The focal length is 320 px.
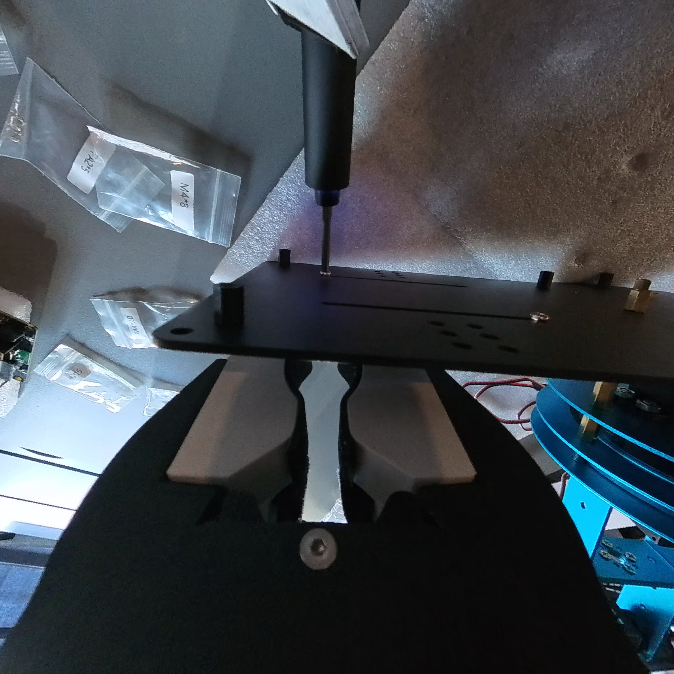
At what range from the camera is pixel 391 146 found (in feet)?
0.470

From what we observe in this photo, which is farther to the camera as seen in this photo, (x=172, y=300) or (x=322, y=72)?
(x=172, y=300)

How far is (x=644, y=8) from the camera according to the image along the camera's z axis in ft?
0.390

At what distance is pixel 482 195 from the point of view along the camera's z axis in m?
0.160

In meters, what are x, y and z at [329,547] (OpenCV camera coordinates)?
(-0.001, 0.034, 0.053)

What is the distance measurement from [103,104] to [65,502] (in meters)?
0.414

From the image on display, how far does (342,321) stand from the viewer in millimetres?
77

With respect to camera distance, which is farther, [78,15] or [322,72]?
[78,15]

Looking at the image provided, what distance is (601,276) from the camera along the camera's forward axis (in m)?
0.197

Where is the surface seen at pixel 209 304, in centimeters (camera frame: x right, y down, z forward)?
(-3.2, -0.8, 8.0)

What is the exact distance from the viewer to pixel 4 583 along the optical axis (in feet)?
4.862

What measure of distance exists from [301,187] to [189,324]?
0.113m

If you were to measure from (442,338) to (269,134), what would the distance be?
127 mm

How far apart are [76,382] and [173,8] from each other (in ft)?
0.757

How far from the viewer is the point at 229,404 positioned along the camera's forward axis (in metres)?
0.081

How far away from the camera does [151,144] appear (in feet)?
0.457

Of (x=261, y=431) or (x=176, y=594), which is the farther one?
(x=261, y=431)
